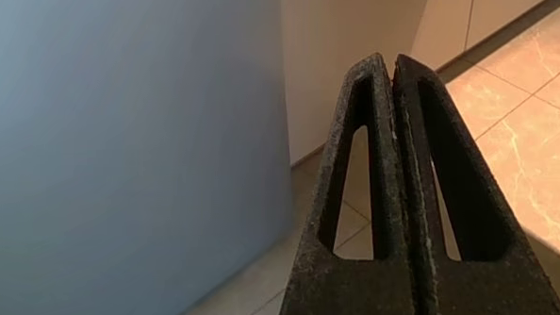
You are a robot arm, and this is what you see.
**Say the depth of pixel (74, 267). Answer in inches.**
33.1 inches

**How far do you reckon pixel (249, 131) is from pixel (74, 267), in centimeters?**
29.6 centimeters

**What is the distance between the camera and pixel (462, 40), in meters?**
1.345 meters

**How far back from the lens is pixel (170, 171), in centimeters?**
85.8 centimeters

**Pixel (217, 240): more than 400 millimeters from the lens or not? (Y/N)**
Y

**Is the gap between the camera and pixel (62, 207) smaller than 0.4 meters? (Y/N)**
N

